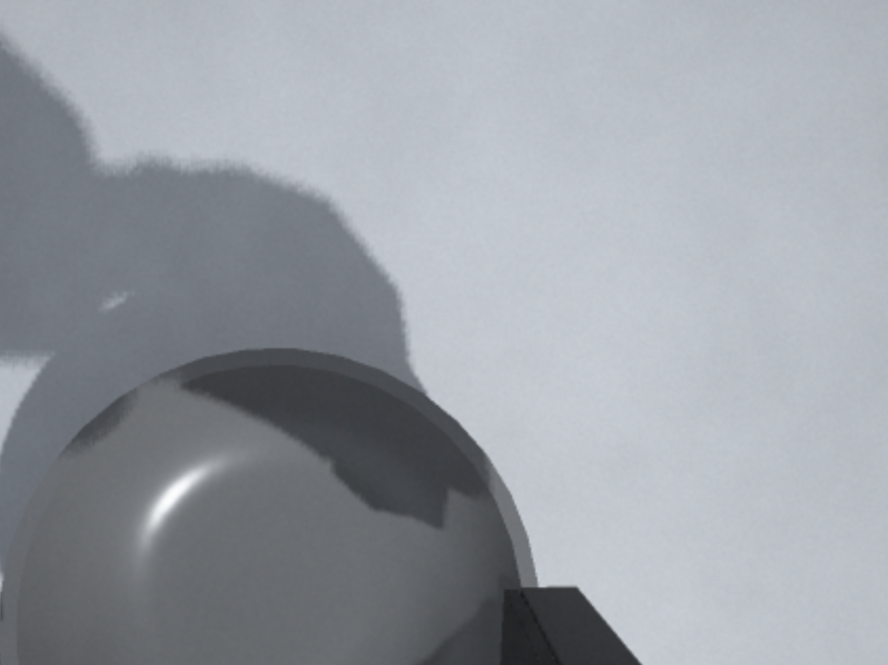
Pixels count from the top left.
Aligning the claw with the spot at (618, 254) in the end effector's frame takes 0.07 m right and 0.05 m up.
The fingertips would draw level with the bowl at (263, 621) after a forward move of 0.03 m.
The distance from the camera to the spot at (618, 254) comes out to 0.15 m.
